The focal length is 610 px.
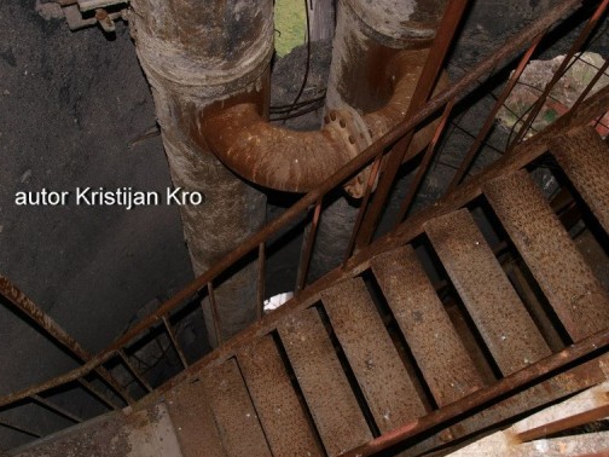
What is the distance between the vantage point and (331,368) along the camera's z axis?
14.2 ft

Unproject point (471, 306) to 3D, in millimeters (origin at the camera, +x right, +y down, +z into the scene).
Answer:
(1012, 471, 3749)

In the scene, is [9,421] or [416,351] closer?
[416,351]

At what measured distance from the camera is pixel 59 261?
4884 mm

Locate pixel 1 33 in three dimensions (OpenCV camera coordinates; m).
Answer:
(-1.63, -1.05, 3.26)

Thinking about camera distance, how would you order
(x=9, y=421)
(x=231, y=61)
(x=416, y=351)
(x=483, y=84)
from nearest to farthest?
(x=231, y=61), (x=416, y=351), (x=9, y=421), (x=483, y=84)

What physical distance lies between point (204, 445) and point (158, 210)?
2.10 m

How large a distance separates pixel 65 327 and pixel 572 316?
4.19 metres

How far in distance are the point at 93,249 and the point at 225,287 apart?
118 cm

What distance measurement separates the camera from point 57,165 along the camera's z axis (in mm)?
4230

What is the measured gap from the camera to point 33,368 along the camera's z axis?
5205 millimetres

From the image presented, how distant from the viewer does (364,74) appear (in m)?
4.23

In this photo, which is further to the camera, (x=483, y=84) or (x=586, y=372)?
(x=483, y=84)

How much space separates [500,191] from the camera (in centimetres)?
384

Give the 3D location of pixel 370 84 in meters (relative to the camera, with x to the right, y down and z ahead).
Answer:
(0.46, -1.01, 4.28)

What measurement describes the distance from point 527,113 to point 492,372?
264 centimetres

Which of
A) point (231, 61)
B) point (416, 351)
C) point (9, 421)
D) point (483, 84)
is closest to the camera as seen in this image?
point (231, 61)

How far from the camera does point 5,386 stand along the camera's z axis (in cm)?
485

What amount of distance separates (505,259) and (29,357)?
4.79 metres

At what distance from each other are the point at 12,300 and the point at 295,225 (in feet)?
12.0

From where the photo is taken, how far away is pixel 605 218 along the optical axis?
352 cm

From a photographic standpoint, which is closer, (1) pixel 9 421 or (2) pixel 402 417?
(2) pixel 402 417

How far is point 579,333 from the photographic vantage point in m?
3.46
